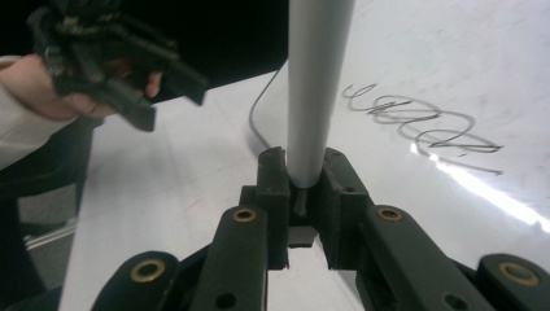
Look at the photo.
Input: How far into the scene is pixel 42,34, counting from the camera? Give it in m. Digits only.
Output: 0.201
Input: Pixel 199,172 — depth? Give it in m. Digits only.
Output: 0.337
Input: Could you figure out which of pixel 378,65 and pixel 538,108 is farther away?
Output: pixel 378,65
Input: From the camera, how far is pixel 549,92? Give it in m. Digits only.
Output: 0.151
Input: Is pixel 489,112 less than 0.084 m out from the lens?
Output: No.
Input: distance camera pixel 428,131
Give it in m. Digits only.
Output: 0.189
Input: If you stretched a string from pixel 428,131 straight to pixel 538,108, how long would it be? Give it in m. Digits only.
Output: 0.055
